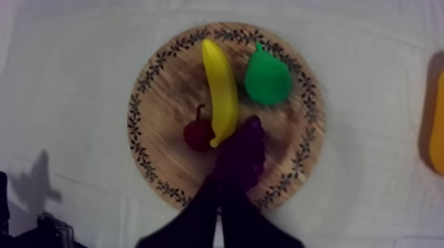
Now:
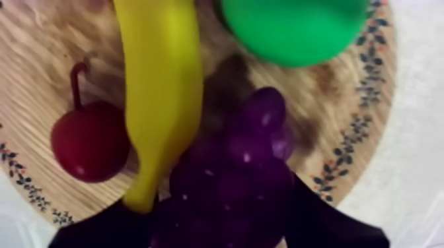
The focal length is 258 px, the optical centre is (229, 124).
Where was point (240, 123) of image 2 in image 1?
[251, 122]
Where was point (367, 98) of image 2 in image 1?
[310, 119]
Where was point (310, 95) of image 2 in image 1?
[284, 121]
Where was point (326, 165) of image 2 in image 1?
[297, 153]
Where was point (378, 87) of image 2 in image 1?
[315, 114]
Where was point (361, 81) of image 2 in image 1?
[306, 112]
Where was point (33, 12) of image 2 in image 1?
[169, 85]
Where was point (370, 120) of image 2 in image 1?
[315, 129]
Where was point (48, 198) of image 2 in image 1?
[158, 174]
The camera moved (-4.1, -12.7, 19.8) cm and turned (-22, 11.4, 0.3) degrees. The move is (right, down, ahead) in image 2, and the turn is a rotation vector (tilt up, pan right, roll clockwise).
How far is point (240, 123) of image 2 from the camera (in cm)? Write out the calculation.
Same point in image 1: (251, 122)
Lens distortion: small
With the camera's turn undone = (251, 122) rotated by (22, -11.4, -0.3) degrees = (198, 17)
Parallax in y = 17 - 123 = -106 px
Pixels from centre = 17 - 124 = -107 px
Depth = (focal length * move down - pixels from centre * move ahead) / parallax = (258 * (-12.7) - (-107) * 19.8) / (-106) = (-3276.6 - (-2118.6)) / (-106) = -1158 / (-106) = 10.9 cm
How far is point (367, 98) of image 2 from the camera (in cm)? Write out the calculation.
Same point in image 1: (310, 119)
Lens distortion: too large to triangulate
Estimated depth ~ 14.5 cm
